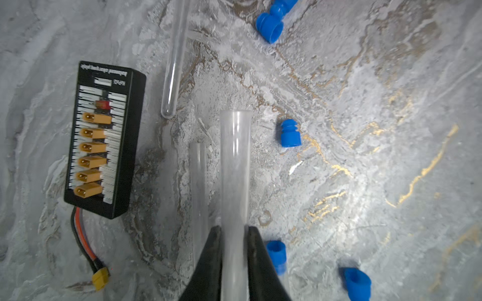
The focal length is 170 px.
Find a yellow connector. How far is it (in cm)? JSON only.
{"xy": [91, 117], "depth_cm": 16.2}
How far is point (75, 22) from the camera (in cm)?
19.9
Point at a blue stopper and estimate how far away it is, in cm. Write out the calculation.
Location: (290, 135)
Edge pixels: (288, 119), (291, 146)
Size in the image = √((291 - 288)² + (146 - 119)²) = 27 px
Actual size ≈ 2.1 cm
Depth = focal length × actual size / size in the image = 170 × 2.1 / 27 = 13.2 cm
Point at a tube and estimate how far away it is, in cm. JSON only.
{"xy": [169, 79], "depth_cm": 17.0}
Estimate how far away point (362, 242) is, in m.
0.14
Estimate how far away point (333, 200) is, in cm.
13.9
